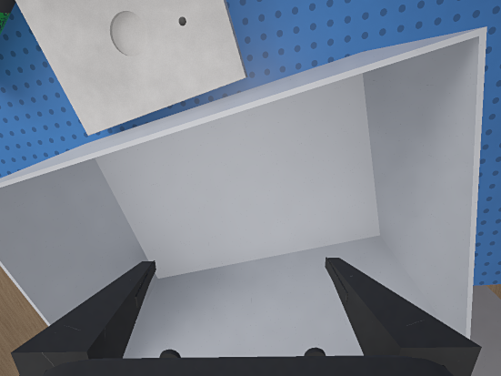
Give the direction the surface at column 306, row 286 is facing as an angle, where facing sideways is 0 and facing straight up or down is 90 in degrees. approximately 0 deg
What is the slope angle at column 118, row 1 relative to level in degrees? approximately 0 deg
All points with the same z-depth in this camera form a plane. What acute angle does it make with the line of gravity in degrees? approximately 68 deg
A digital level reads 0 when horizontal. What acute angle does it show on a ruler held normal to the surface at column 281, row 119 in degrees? approximately 90 deg
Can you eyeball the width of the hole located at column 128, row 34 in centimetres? approximately 4 cm
